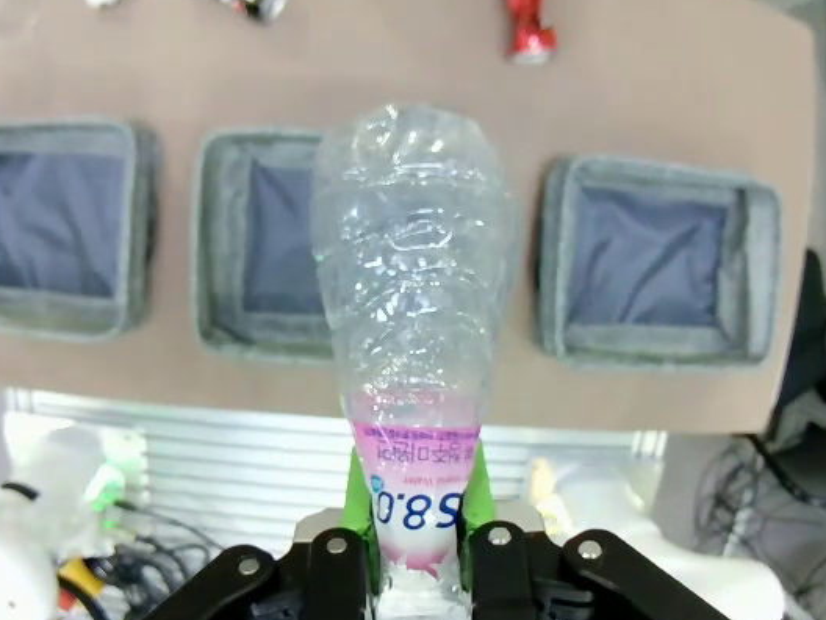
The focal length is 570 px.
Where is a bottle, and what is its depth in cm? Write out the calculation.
Position in the image: (415, 212)
Endpoints: (416, 107), (416, 569)
Size in pixels = 569 - 107 = 462 px
Physical size: about 10.5 cm
Distance = focal length * physical size / size in pixels = 570 * 10.5 / 462 = 13.0 cm
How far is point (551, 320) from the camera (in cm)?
58.4
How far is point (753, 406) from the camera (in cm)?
71.1
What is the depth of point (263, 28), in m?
0.546
